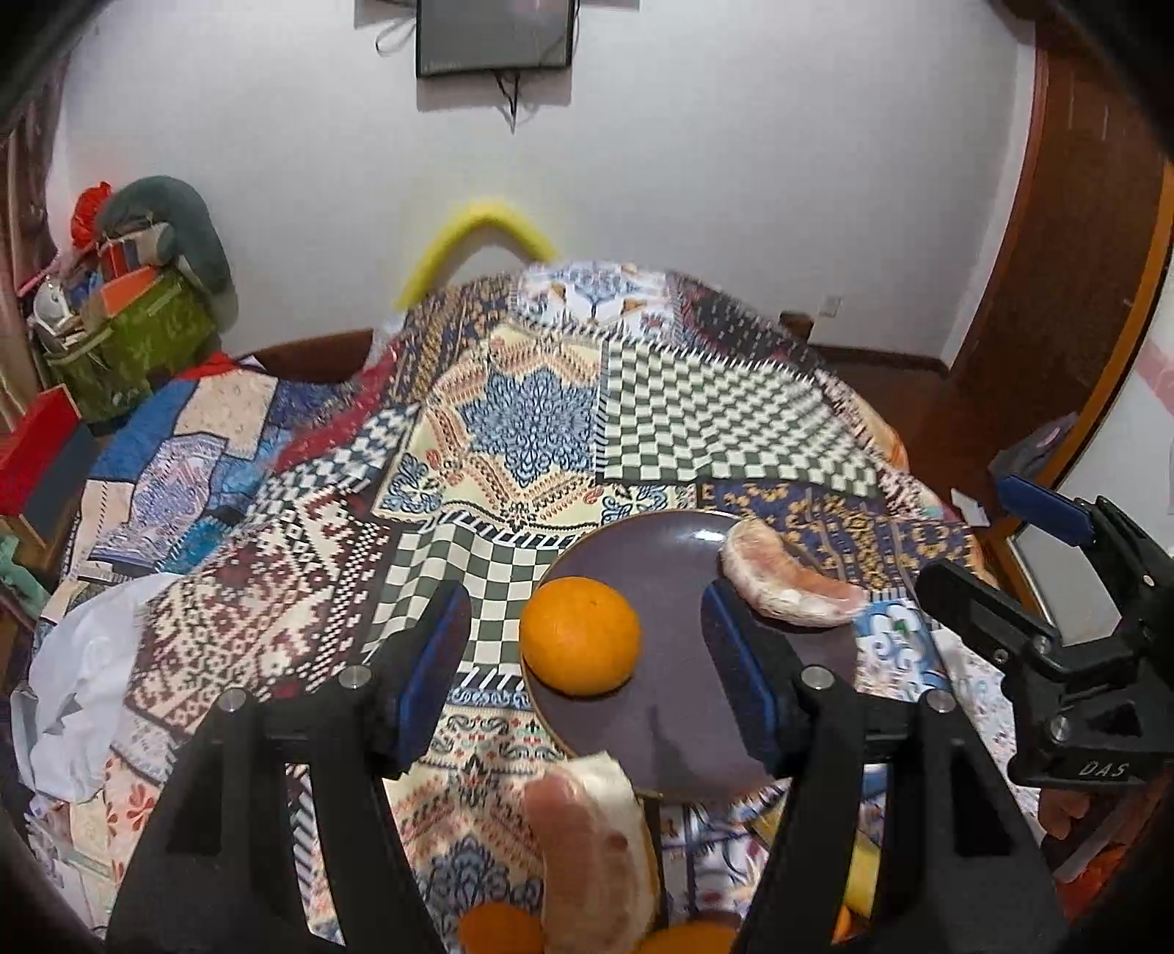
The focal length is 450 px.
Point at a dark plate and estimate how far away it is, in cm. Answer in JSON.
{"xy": [670, 726], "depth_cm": 20.7}
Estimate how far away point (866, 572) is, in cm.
28.3
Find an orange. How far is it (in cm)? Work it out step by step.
Location: (580, 630)
Edges: (519, 636), (640, 636)
Span in the image = 640 - 519 = 121 px
Physical span: about 6.0 cm
Distance = focal length * physical span / span in the image = 450 * 6.0 / 121 = 22.3 cm
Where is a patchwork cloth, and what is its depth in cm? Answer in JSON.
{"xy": [679, 415], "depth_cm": 41.0}
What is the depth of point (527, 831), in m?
0.162
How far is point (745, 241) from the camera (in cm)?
127.3
